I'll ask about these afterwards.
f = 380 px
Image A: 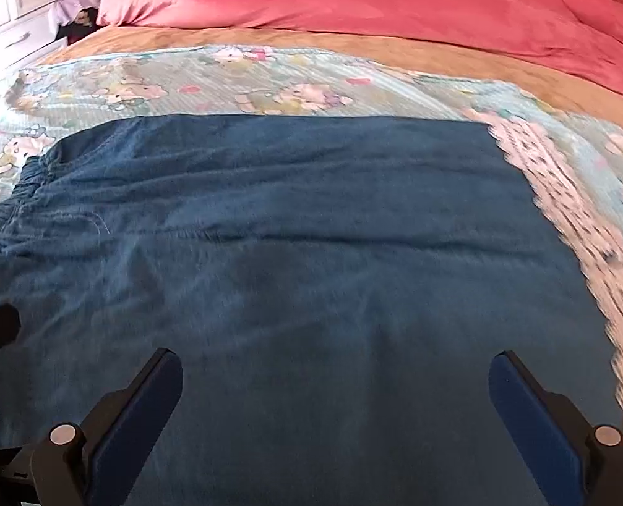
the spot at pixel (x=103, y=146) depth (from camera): 30.1 cm
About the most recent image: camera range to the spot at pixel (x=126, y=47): 61.6 cm
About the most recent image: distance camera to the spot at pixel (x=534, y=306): 19.0 cm
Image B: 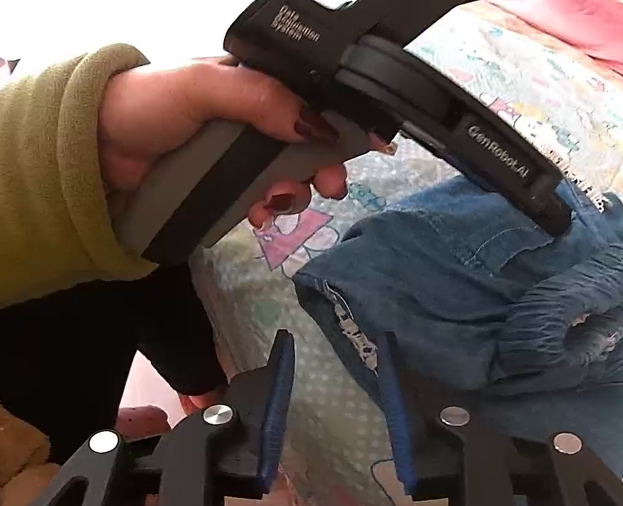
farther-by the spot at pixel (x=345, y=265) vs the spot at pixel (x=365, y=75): 7.1 cm
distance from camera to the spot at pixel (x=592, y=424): 13.0 cm
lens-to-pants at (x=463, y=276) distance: 15.0 cm
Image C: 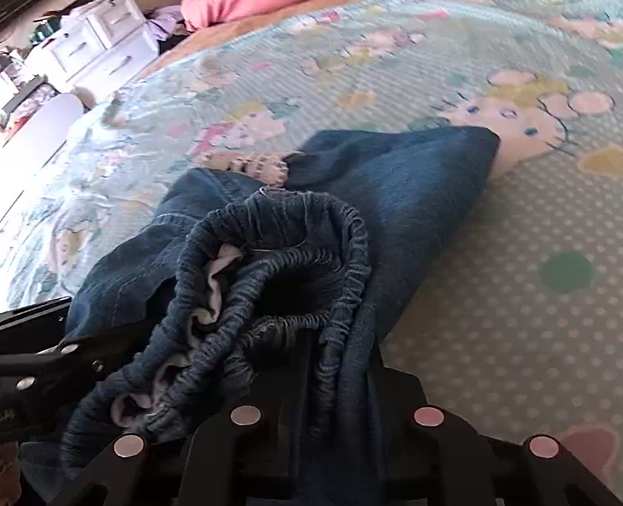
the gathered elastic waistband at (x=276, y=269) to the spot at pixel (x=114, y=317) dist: 7.7 cm
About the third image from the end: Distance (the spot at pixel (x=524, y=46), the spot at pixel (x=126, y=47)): 80.8 cm
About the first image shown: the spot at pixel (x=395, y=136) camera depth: 32.4 cm
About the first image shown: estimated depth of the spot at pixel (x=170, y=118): 32.4 cm
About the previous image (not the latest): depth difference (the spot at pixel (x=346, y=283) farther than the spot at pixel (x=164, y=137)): 4.2 cm
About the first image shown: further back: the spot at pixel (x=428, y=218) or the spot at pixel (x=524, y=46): the spot at pixel (x=524, y=46)
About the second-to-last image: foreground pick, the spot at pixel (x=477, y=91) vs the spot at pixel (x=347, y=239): the spot at pixel (x=347, y=239)
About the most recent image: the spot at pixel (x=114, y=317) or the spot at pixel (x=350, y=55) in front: the spot at pixel (x=114, y=317)
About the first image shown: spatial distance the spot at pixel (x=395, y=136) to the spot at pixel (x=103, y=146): 26.7 cm
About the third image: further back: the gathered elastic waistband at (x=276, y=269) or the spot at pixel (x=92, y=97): the spot at pixel (x=92, y=97)
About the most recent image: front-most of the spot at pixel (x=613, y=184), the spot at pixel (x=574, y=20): the spot at pixel (x=613, y=184)
